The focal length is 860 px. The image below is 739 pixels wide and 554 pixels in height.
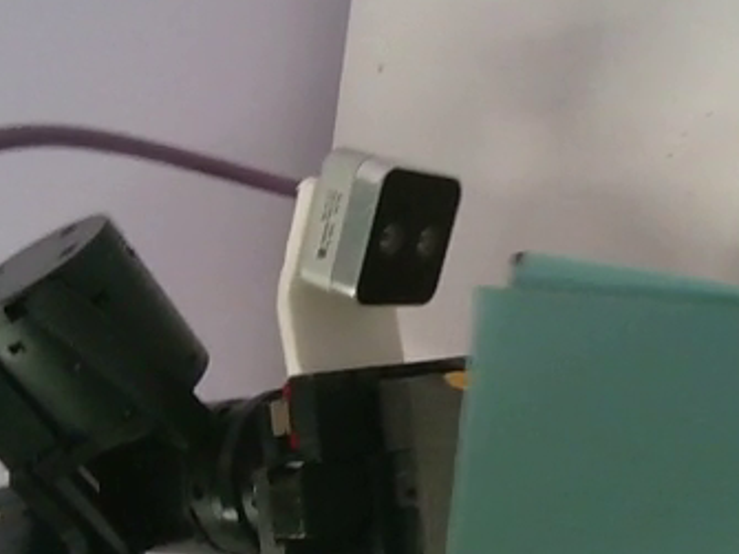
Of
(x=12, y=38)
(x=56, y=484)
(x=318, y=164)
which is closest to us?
(x=56, y=484)

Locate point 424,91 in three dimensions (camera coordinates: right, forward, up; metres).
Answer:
(0.031, 0.475, 0.099)

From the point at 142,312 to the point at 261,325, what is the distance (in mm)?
408

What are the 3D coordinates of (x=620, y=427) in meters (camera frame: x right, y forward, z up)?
(0.024, 0.078, -0.014)

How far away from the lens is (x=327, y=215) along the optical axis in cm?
23.7

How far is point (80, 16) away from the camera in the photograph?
59.7 cm

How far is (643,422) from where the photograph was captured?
0.254ft

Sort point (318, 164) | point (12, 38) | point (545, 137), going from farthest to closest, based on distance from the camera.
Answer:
point (318, 164)
point (12, 38)
point (545, 137)

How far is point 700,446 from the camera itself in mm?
76

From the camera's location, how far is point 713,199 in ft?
0.807

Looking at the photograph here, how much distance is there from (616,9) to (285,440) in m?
0.193

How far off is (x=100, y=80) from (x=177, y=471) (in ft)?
1.326

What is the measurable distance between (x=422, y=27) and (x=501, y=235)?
0.168m

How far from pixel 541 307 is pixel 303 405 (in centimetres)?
14.6

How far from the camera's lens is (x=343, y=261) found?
0.762 feet

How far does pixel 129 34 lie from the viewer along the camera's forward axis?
0.607 m

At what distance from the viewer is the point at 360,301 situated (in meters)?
0.231

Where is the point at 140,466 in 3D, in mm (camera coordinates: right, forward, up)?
(-70, 273, -59)

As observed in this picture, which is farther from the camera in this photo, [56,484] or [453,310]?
[453,310]

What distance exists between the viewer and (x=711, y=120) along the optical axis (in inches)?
9.91

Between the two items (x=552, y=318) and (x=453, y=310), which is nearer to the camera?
(x=552, y=318)

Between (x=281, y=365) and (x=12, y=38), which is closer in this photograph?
(x=12, y=38)
